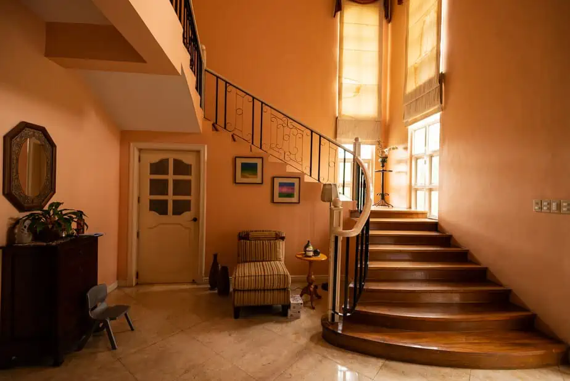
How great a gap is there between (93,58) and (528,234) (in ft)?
14.9

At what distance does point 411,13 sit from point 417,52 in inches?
32.6

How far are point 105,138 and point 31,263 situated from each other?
1989 mm

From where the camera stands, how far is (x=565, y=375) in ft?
7.48

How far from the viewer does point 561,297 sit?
254 centimetres

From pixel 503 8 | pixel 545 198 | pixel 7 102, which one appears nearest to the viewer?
pixel 7 102

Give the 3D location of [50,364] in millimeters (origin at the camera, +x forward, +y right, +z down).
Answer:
(2328, -1898, 1402)

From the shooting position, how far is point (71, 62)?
2.76m

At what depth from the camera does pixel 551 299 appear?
8.68 ft

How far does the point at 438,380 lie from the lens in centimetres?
220

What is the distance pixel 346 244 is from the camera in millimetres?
2811

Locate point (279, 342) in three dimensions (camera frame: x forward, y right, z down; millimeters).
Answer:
(2734, -56, 1441)

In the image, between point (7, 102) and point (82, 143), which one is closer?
point (7, 102)

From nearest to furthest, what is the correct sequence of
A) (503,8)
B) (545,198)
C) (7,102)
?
1. (7,102)
2. (545,198)
3. (503,8)

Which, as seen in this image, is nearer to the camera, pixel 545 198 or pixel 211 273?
pixel 545 198

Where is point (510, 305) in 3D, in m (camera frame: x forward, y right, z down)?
(3.04, 2.38, 1.21)

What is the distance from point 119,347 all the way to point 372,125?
518cm

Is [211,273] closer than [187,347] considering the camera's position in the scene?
No

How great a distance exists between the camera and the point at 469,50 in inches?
146

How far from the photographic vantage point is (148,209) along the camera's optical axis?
4285 millimetres

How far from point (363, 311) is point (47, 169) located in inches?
130

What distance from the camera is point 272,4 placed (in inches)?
208

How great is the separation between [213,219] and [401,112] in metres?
3.85
